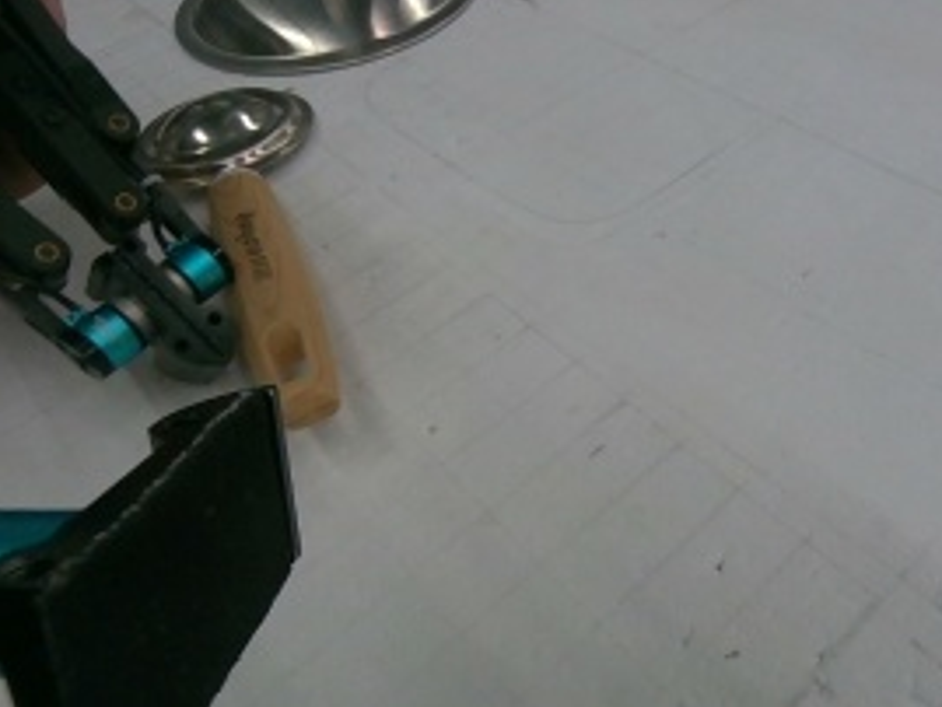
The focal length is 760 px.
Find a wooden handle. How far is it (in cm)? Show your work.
Pixel: (274, 299)
Edge pixels: (231, 307), (312, 286)
Size in the image = √((312 - 231)² + (307 - 286)²) = 84 px
True size ≈ 2.3 cm
Depth = focal length × true size / size in the image = 760 × 2.3 / 84 = 20.8 cm
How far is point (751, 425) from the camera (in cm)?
19.6
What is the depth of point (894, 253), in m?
0.231
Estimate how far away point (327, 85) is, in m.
0.319
